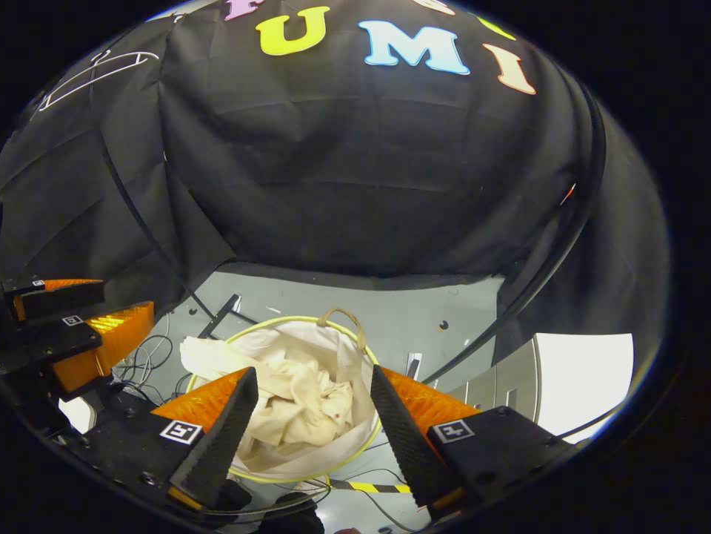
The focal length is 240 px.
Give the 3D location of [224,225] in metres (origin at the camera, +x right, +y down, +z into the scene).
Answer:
(-0.563, -0.210, 0.900)

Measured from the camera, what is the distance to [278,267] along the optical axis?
3.692 feet

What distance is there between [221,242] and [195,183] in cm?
34.0

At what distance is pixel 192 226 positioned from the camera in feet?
2.79

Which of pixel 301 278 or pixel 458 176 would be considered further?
pixel 301 278

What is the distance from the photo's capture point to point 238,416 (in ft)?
0.29

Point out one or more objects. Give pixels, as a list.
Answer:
- empty white hanger (95,74)
- cables (147,356)

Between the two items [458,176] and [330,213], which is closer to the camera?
[458,176]

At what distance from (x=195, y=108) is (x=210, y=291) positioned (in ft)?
3.27

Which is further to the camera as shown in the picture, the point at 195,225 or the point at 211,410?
the point at 195,225

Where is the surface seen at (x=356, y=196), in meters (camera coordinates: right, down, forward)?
(0.010, -0.280, 0.805)

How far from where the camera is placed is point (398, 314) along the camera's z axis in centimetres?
102.6

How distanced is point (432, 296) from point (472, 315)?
0.780ft

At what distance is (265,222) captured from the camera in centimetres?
89.6

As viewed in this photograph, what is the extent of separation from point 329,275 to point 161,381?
102.5cm

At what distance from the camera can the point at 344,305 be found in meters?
1.04

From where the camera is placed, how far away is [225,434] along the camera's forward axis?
66 millimetres

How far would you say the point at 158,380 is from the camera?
26.74 inches
